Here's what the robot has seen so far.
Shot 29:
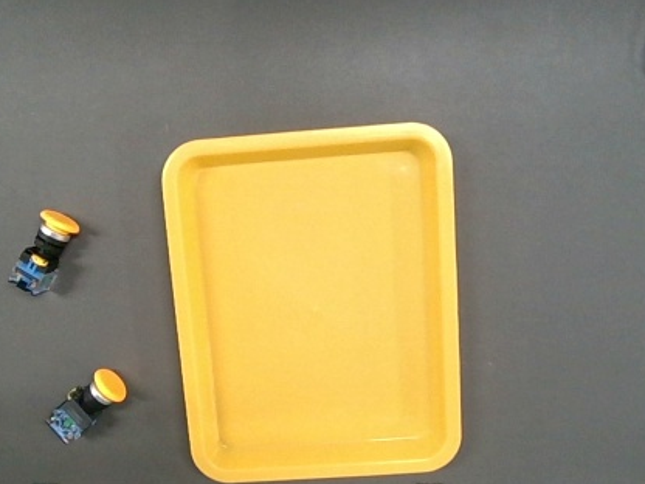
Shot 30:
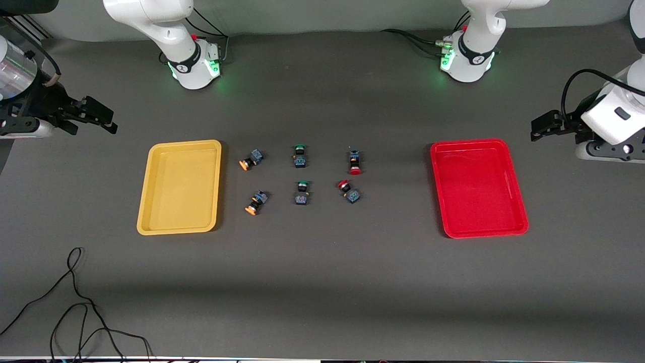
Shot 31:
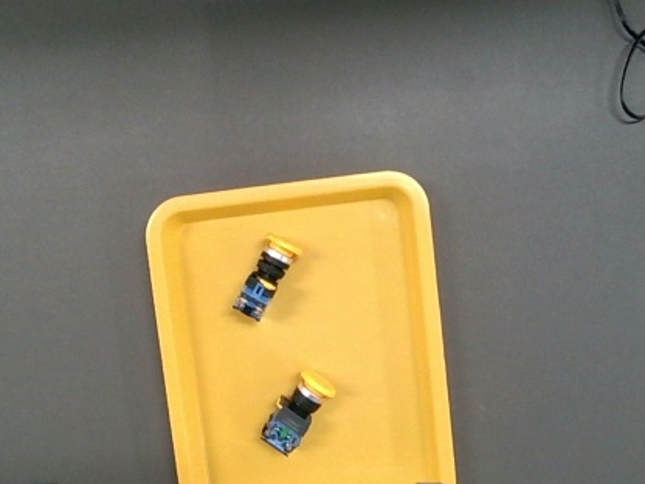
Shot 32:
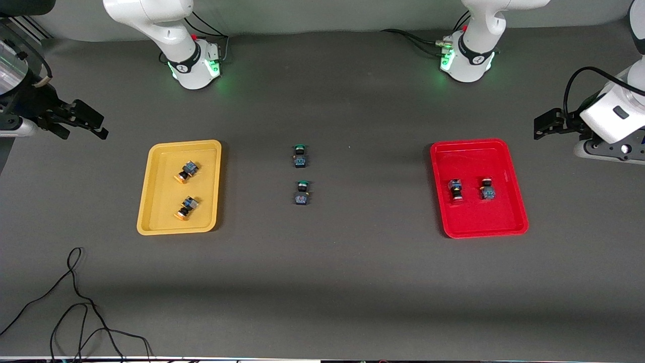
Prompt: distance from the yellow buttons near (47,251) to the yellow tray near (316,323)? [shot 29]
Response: A straight line from the yellow buttons near (47,251) to the yellow tray near (316,323) would be 0.271 metres long.

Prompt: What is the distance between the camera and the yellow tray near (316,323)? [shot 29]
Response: The yellow tray near (316,323) is at a depth of 0.595 metres.

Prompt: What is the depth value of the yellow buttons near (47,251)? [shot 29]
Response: The yellow buttons near (47,251) is at a depth of 0.554 metres.

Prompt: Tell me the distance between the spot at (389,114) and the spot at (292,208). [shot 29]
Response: Measured point to point, the spot at (389,114) and the spot at (292,208) are 0.127 metres apart.

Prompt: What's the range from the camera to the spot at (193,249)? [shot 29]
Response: Along the camera's viewing axis, the spot at (193,249) is 0.571 metres out.

